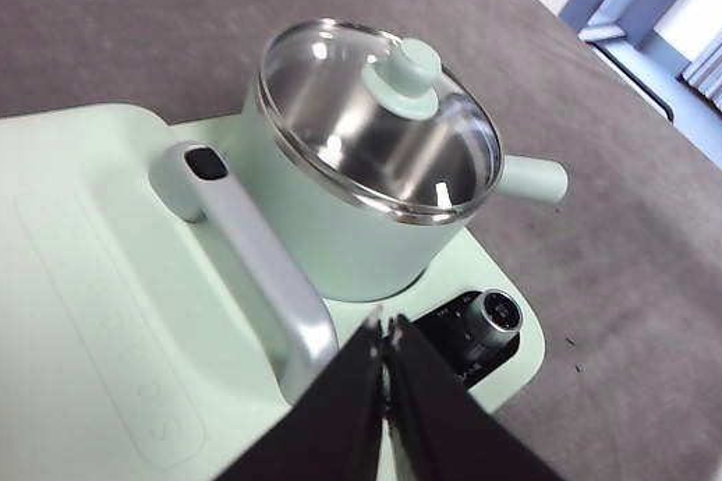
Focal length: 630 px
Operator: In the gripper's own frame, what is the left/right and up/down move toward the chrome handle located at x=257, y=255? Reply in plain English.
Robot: The gripper should go 0.059 m to the left and 0.059 m down.
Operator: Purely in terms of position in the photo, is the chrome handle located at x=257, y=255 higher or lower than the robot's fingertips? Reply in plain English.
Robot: The chrome handle located at x=257, y=255 is higher in the photo.
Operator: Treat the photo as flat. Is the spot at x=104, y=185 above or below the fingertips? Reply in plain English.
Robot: The spot at x=104, y=185 appears above the fingertips in the photo.
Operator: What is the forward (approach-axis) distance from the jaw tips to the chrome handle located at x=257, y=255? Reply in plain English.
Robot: Estimated 0.151 m.
